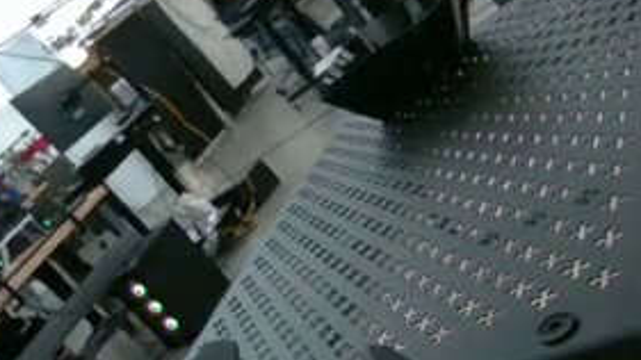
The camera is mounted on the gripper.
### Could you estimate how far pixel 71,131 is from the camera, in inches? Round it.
Approx. 133 in.

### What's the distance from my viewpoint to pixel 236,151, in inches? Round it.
Approx. 142 in.

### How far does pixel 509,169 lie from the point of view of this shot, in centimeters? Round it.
Approx. 27 cm.

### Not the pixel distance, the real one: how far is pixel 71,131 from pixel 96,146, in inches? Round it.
Approx. 5 in.

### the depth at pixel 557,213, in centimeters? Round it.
Approx. 23 cm.

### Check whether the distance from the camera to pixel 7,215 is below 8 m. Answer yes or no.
Yes.

